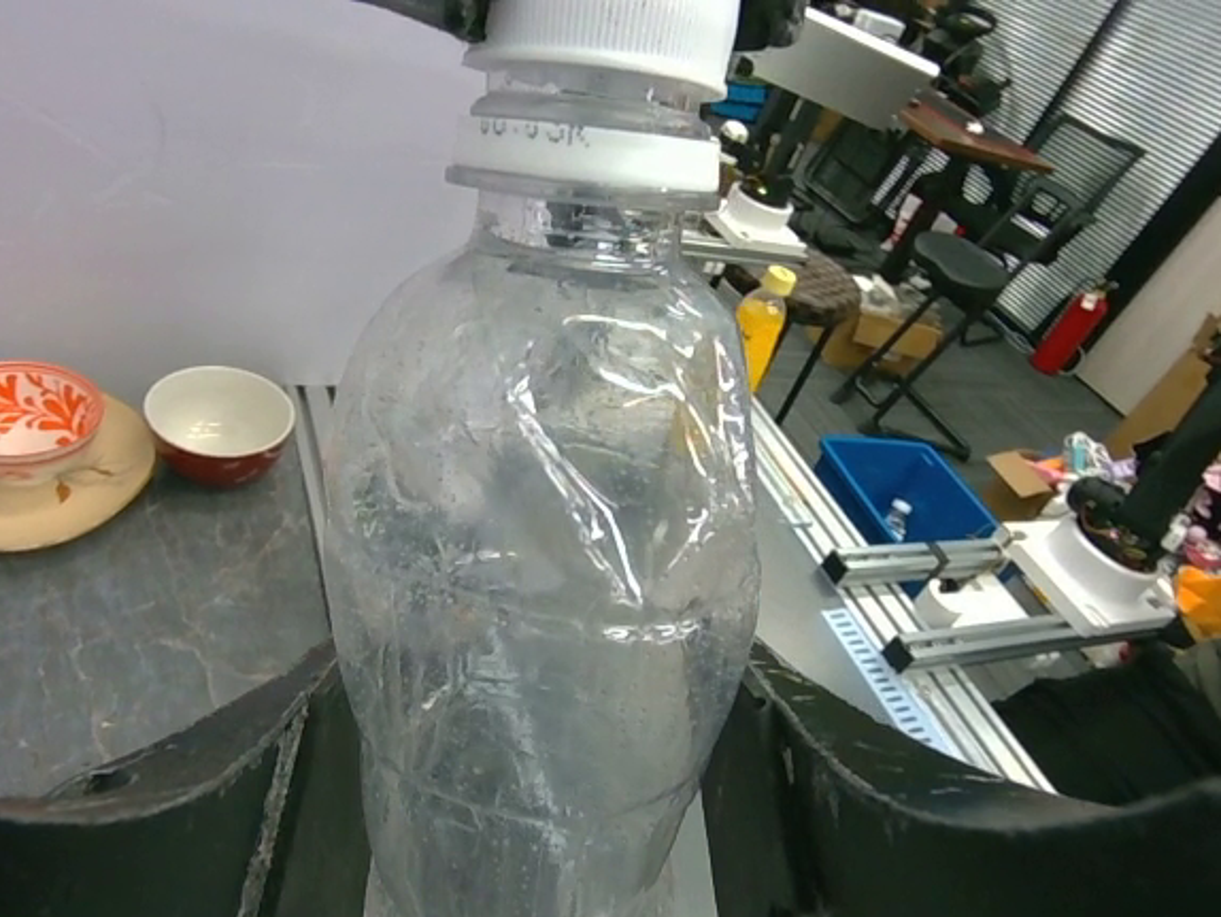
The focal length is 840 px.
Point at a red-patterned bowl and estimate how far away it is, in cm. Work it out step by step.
Location: (222, 424)
Endpoints: (149, 389), (280, 455)
Size in pixels = sqrt((280 - 149)^2 + (455 - 389)^2) = 147 px
True size: about 11.9 cm
Depth = focal length * true size / size in pixels = 840 * 11.9 / 147 = 68.0 cm
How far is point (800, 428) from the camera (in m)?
2.701
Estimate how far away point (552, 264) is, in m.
0.090
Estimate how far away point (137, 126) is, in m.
0.620
